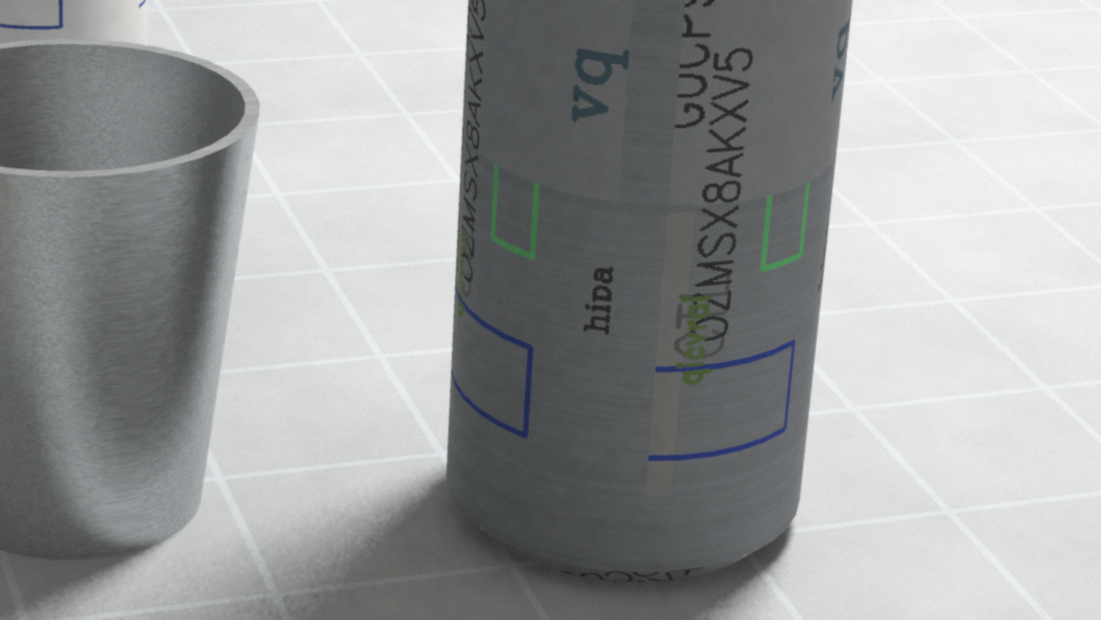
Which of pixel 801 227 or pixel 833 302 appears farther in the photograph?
pixel 833 302

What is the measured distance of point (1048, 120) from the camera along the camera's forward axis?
0.867 m

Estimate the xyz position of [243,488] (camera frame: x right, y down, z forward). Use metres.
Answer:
(-0.068, 0.040, 0.630)

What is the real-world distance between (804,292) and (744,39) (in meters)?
0.065

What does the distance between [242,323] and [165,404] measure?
120 mm

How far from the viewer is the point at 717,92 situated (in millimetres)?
551

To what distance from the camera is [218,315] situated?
0.592m

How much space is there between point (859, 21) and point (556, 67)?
0.403m

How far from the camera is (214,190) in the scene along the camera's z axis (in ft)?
1.870

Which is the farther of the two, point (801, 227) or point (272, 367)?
point (272, 367)

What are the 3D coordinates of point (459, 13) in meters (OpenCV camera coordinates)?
(-0.030, -0.097, 0.926)

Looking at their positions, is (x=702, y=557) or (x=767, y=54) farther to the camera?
(x=702, y=557)

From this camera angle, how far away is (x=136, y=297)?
1.864ft

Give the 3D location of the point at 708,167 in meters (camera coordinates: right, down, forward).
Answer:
(0.031, -0.028, 0.557)

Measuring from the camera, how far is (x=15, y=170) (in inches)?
21.65

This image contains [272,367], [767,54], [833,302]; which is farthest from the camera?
[833,302]

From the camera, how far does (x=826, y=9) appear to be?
55.9 cm

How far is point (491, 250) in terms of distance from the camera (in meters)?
0.581

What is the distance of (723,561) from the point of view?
60.0 centimetres

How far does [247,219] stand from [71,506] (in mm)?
187

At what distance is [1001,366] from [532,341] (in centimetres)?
17.3

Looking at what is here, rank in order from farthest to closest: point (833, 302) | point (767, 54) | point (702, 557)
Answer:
1. point (833, 302)
2. point (702, 557)
3. point (767, 54)

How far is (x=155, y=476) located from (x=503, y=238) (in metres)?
0.090
